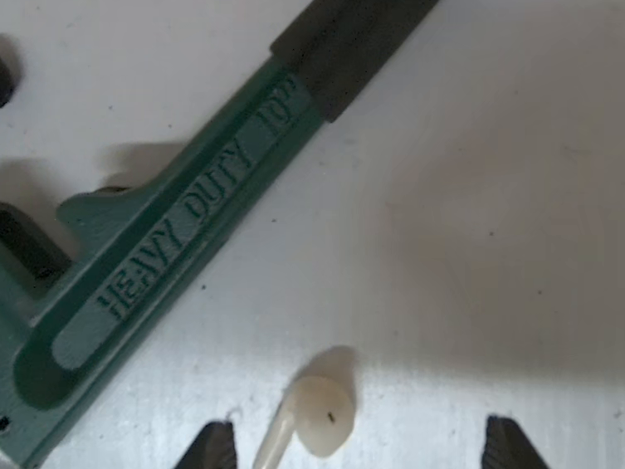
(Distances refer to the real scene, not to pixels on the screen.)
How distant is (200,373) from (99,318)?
0.099ft

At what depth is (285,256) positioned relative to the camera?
153mm

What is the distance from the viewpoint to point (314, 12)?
5.11 inches

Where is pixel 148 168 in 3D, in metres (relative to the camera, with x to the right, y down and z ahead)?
(-0.044, -0.018, 0.156)

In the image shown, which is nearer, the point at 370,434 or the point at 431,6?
the point at 431,6

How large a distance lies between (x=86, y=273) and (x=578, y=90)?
12.9 cm

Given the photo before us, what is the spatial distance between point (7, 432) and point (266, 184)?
8.3cm

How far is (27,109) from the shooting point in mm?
160

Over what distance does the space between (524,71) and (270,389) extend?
0.103m

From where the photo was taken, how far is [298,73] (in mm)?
132

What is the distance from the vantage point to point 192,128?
152 mm

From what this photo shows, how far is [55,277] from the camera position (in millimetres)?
154

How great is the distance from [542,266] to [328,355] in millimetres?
60

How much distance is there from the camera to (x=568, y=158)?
5.39 inches

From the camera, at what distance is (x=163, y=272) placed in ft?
0.477

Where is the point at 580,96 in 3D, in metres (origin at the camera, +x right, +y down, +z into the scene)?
(0.069, -0.033, 0.134)

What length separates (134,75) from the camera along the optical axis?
6.02 inches

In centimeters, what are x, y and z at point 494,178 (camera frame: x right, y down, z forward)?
(4.7, -1.4, 14.1)

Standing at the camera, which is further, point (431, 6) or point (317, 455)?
point (317, 455)

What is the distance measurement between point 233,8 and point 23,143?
69mm
